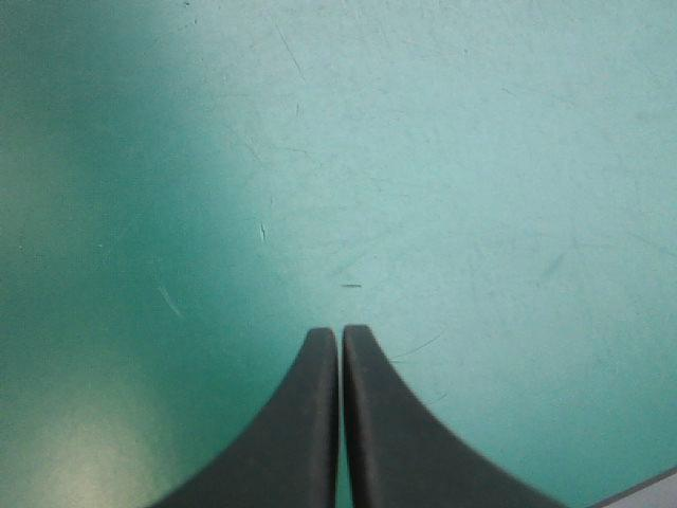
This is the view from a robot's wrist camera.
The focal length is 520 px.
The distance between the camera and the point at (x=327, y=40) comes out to 29.3 cm.
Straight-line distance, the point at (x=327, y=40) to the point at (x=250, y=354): 17.4 cm.
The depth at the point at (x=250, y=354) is 25.0 cm.
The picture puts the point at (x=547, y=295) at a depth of 26.1 cm.
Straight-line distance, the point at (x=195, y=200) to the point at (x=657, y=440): 24.9 cm.
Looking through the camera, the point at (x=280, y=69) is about 28.8 cm away.
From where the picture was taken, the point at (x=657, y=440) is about 24.5 cm away.
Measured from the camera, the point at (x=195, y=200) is 26.8 cm away.
